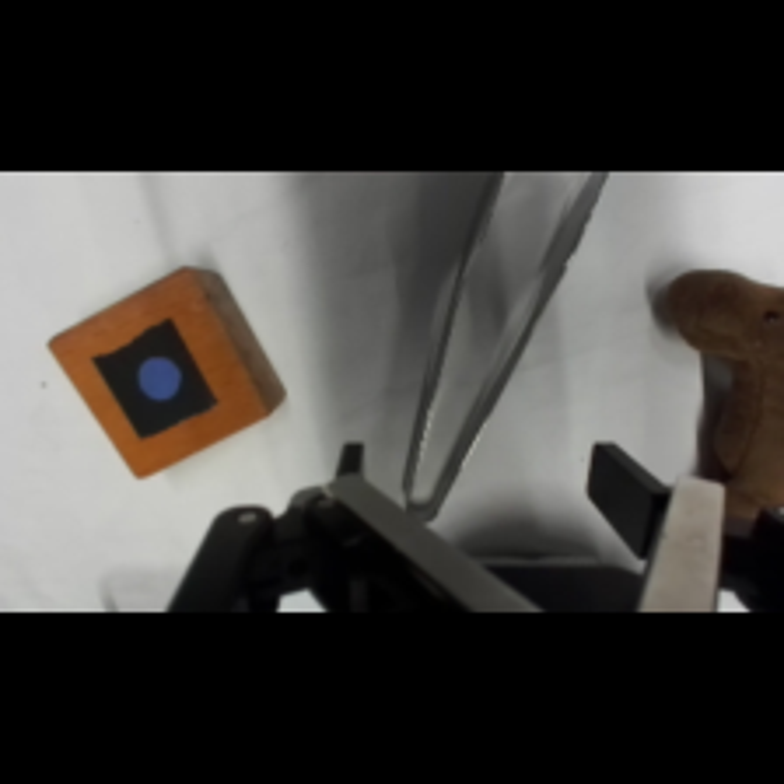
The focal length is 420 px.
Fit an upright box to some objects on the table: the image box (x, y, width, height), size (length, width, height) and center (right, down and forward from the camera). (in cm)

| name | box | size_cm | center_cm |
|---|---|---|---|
| orange wooden block | [49, 270, 235, 210] | [9.3, 8.9, 4.0] | [-12.4, -1.2, 25.1] |

